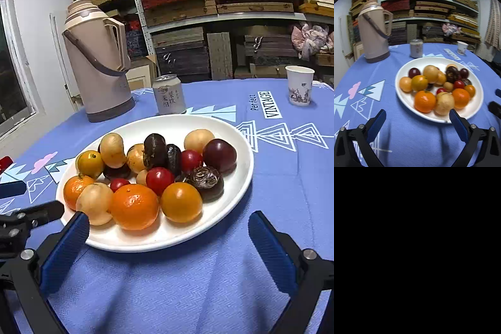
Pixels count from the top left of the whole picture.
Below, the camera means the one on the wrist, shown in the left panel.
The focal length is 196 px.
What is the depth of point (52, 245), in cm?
7.3
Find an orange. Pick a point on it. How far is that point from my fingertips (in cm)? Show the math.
Where the fingertips would meet: pixel (169, 213), depth ≈ 12.9 cm
Orange: pixel (135, 206), depth ≈ 16.8 cm
Ahead = object depth - fingertip depth = 16.8 - 12.9 = 3.9 cm
Right of the fingertips ≈ -3.0 cm
Down from the fingertips ≈ 0.6 cm
Straight-line distance = sqrt(ahead^2 + right^2 + down^2) = sqrt(3.9^2 + (-3.0)^2 + 0.6^2) = 5.0 cm
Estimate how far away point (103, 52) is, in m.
0.448
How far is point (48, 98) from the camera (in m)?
1.268
